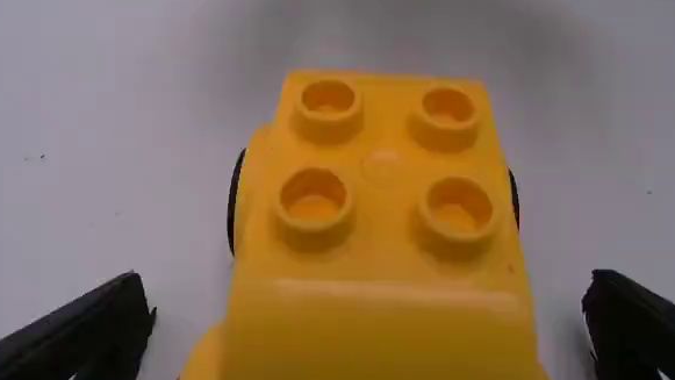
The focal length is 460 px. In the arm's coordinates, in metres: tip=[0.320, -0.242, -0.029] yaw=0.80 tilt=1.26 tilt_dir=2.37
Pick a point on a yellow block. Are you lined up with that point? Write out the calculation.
Yellow block: at (381, 288)
Going straight down, the gripper lands at: (368, 298)
Offset right in the image ≈ 0.002 m
Offset up in the image ≈ -0.015 m (measured in the arm's xy plane; from this camera angle, the point appears above the landing spot)
Image right, in the arm's axes = (cos(yaw), sin(yaw)) = (cos(0.80), sin(0.80)) = (0.697, 0.717)
Image up, in the arm's axes = (-sin(yaw), cos(yaw)) = (-0.717, 0.697)
Move = offset right × image right + offset up × image up = 0.002 × (0.697, 0.717) + (-0.015) × (-0.717, 0.697) = (0.012, -0.009) m
New position = tip + move = (0.320, -0.242) + (0.012, -0.009) = (0.332, -0.251) m
Length of the move = √(0.012² + (-0.009)²) = 0.015 m
Lined up (within 0.02 m)? 0.015 < 0.02, so yes
